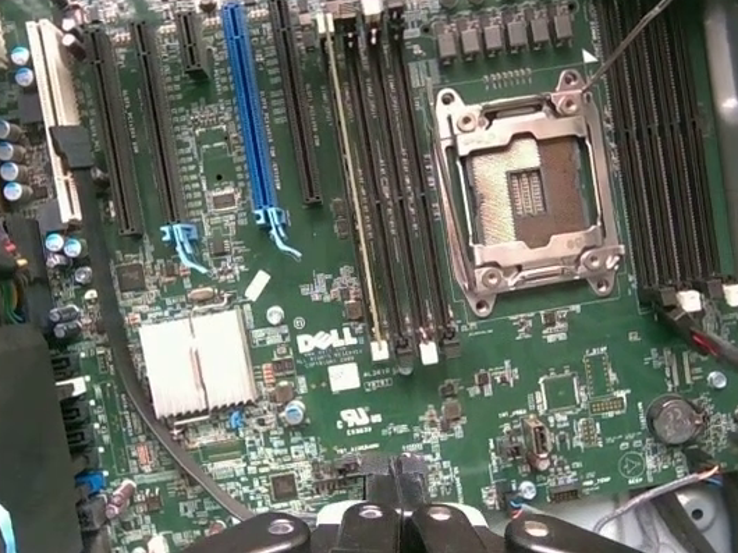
Along the viewing direction, how far away is the silver heatsink located at (197, 358)? Answer in cm. Just the number.
=> 23.8
How far away from the viewer does pixel (627, 475) sit? Answer in cm. Just the number.
=> 25.5
Guess how far the bare CPU socket located at (527, 184) is from the lens. Answer in cm. Just the number.
=> 24.9
From the viewpoint of this shot, is pixel (98, 479) under 10 centimetres away? Return a boolean.
=> False
what is distance between pixel (577, 479) and the bare CPU socket located at (527, 184)
Answer in cm. Just the number.
=> 13.9
What's the range from the camera to pixel (657, 518)? Answer in cm. Just the number.
=> 27.2
Guess how far pixel (577, 479) is from the lens. Answer in cm. Just the number.
=> 25.4
